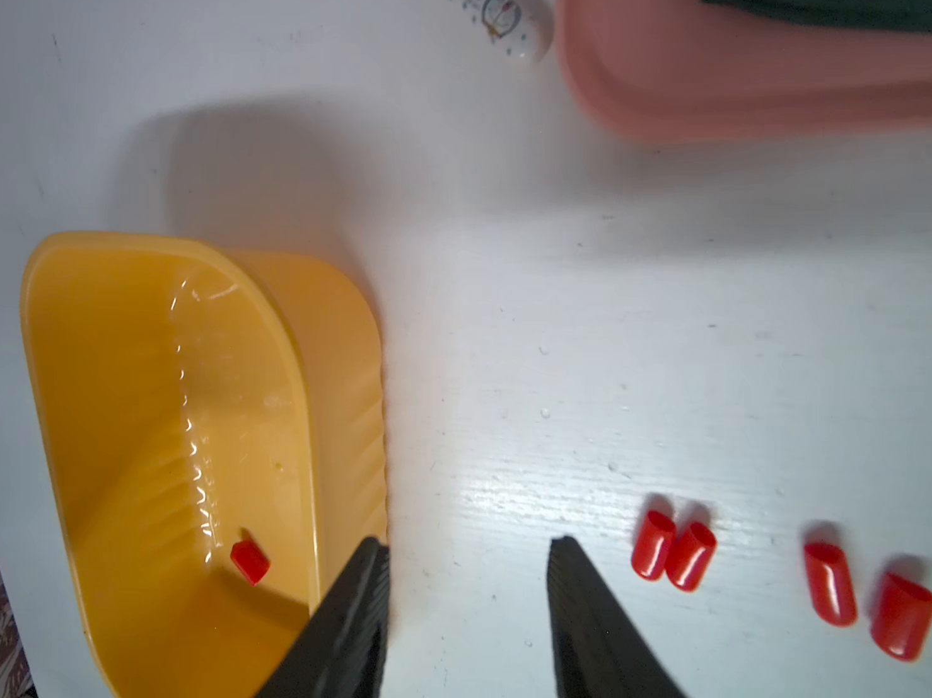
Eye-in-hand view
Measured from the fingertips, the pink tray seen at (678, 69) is 15.0 cm away.
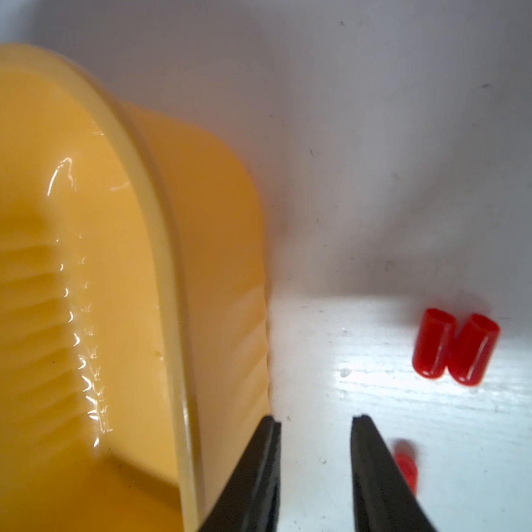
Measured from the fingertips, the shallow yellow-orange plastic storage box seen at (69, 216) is 16.6 cm away.
